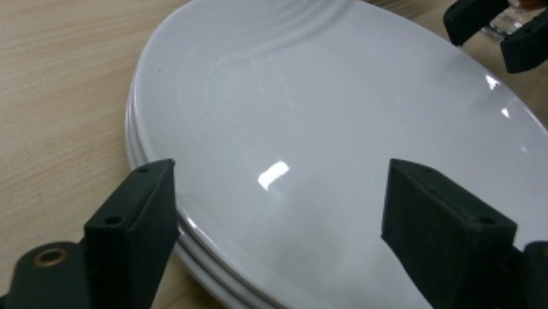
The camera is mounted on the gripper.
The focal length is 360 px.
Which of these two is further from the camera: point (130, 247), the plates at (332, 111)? The plates at (332, 111)
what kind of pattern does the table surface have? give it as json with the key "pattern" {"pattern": "wood grain"}
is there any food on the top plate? no, there's no food on it.
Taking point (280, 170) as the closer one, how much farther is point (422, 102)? 69 mm
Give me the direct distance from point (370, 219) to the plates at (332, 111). 69 mm
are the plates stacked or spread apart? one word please stacked
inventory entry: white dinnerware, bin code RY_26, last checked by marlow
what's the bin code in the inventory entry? it's RY_26
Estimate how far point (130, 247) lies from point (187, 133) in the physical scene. 81 mm
